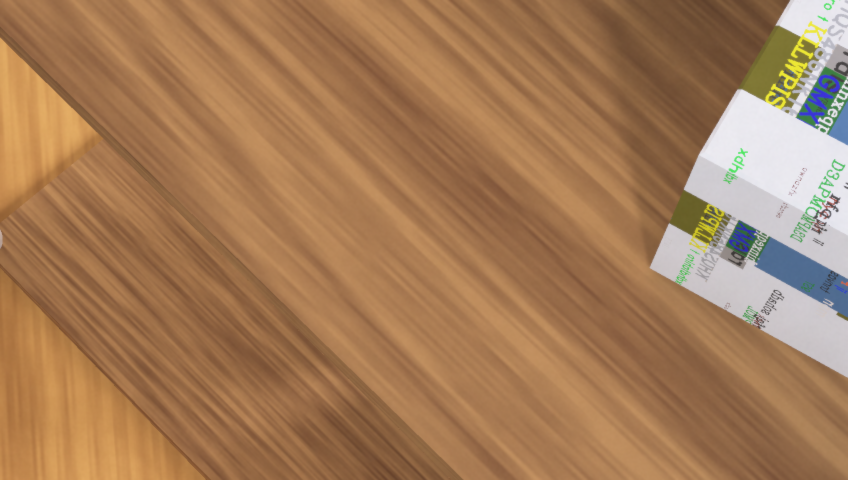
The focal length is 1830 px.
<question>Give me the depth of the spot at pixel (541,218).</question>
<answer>43.9 centimeters</answer>
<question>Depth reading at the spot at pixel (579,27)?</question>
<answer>46.0 centimeters</answer>
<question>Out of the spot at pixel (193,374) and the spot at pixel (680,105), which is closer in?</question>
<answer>the spot at pixel (680,105)</answer>
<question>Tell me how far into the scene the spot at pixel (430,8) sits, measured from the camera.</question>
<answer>46.0 centimeters</answer>
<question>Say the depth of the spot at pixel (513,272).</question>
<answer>43.3 centimeters</answer>
